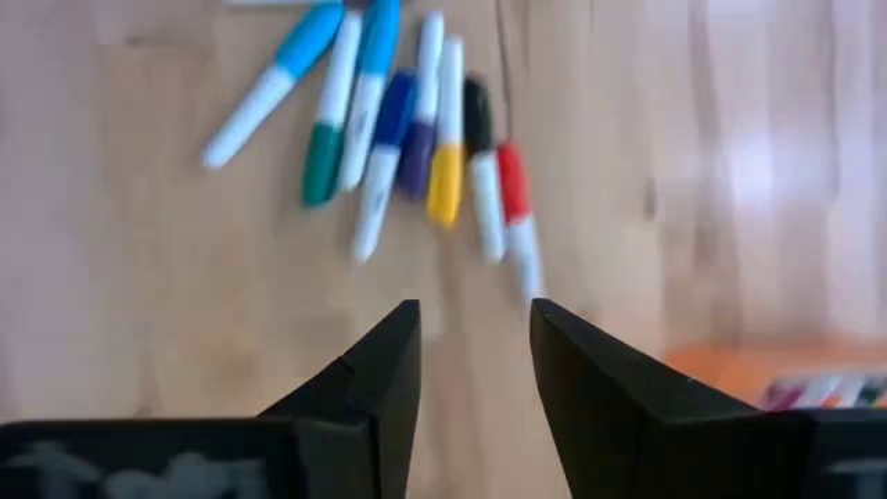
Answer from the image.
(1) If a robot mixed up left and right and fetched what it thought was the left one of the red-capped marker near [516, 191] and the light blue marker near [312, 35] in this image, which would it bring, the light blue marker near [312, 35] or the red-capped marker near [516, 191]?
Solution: the red-capped marker
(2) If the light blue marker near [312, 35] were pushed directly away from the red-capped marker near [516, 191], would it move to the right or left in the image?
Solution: left
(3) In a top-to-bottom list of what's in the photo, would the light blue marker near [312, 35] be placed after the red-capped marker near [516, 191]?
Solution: no
